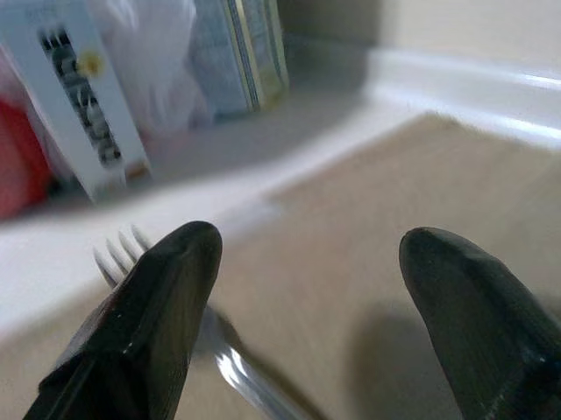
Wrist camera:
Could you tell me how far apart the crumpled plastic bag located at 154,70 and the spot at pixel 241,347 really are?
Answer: 0.188 m
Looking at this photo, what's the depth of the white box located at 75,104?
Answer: 0.204 m
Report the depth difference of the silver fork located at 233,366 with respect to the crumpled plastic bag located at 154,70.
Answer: -0.106 m
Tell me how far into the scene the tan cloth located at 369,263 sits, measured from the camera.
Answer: 0.153 m
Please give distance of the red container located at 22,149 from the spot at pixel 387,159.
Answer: 0.232 m
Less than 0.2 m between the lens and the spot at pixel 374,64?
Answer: no
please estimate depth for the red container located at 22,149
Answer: 0.223 m
